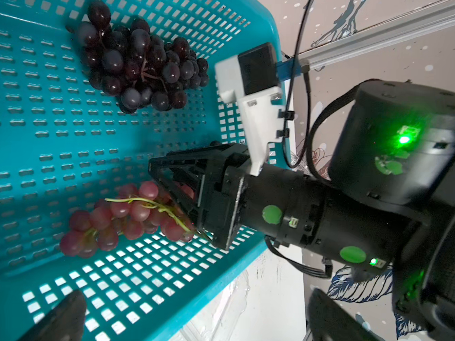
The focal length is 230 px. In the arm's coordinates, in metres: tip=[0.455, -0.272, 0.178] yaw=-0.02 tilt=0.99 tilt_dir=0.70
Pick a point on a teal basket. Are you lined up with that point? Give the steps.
Teal basket: pixel (3, 146)
Where the gripper would land, going straight down: (67, 250)
Error right in the picture ≈ -0.044 m
Error up in the picture ≈ 0.075 m
Picture right, in the arm's axes = (cos(yaw), sin(yaw)) = (cos(-0.02), sin(-0.02)) = (1.000, -0.020)
Picture up, in the arm's axes = (-sin(yaw), cos(yaw)) = (0.020, 1.000)
Move = error right × picture right + error up × picture up = -0.044 × (1.000, -0.020) + 0.075 × (0.020, 1.000) = (-0.042, 0.076) m
Goal = tip + move = (0.455, -0.272) + (-0.042, 0.076) = (0.413, -0.196) m
Length of the move = √((-0.042)² + 0.076²) = 0.087 m
Lined up (within 0.02 m)? 0.087 ≥ 0.02, so no
